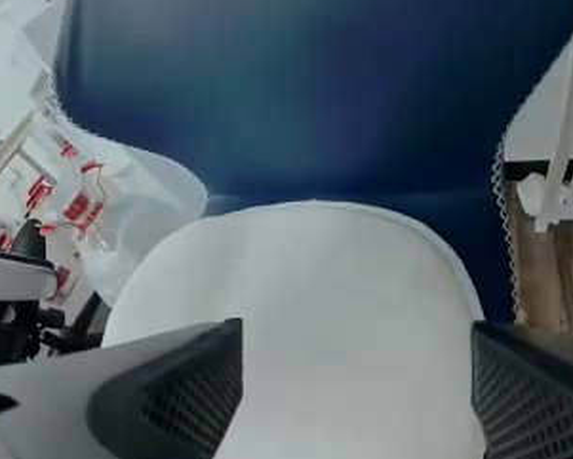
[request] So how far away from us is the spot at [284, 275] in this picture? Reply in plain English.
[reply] It's 26.9 cm away.
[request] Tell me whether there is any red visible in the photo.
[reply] Yes, on the left side.
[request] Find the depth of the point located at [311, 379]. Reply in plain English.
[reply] Somewhere near 21.1 cm.
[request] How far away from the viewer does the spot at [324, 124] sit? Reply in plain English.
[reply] The camera is 22.2 cm from the spot at [324, 124].
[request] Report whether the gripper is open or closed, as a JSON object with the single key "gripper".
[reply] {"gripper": "open"}
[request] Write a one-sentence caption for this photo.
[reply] A gripper's open jaws reach toward a rounded white piece lying against a dark blue surface.
